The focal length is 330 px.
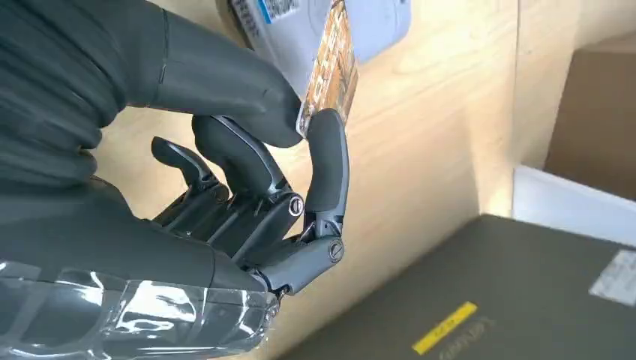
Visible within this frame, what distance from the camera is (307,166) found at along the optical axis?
0.866 feet

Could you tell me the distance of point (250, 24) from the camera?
17.3cm

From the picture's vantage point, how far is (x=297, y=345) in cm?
34.3
